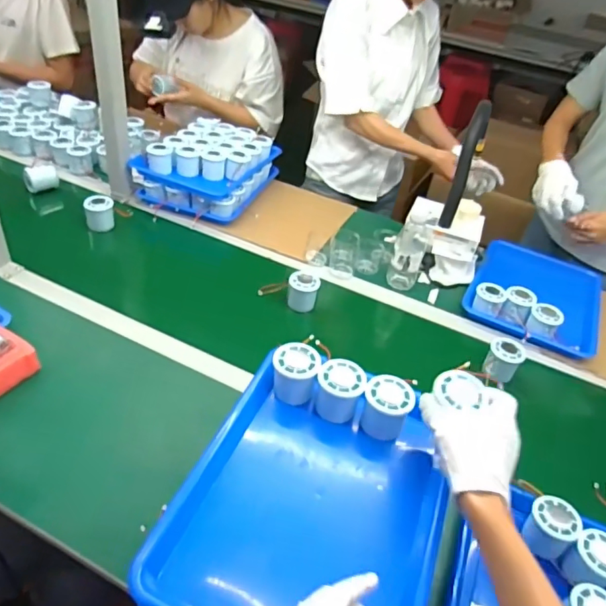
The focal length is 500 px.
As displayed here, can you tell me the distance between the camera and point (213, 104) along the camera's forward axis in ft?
4.910

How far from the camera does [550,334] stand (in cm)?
93.1

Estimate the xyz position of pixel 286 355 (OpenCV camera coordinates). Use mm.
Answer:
(-20, 64, 616)

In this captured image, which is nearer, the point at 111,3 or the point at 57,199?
the point at 111,3

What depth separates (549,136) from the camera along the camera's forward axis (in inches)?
49.23

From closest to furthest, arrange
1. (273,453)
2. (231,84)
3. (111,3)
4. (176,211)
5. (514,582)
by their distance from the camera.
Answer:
(514,582), (273,453), (111,3), (176,211), (231,84)

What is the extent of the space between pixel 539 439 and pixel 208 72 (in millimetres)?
1421

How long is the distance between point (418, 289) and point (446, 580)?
589 mm

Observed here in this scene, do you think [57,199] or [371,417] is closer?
[371,417]

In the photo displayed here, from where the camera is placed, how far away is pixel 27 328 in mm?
875

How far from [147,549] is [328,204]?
0.976m

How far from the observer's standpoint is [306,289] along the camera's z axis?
3.076ft

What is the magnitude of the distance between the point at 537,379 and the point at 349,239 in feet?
2.301

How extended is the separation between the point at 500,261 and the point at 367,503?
0.789 metres

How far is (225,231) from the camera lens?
1.119m

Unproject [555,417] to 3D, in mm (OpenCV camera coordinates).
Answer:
(666, 301, 1323)

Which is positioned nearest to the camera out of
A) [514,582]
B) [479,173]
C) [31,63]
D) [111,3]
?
[514,582]

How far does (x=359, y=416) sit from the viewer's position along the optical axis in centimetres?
61.6

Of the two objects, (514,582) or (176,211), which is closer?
(514,582)

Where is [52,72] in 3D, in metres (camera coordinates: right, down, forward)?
(-0.872, -0.802, 1.721)

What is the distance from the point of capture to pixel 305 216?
3.991 feet

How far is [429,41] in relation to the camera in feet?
4.168

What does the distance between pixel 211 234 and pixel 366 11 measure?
0.625 meters
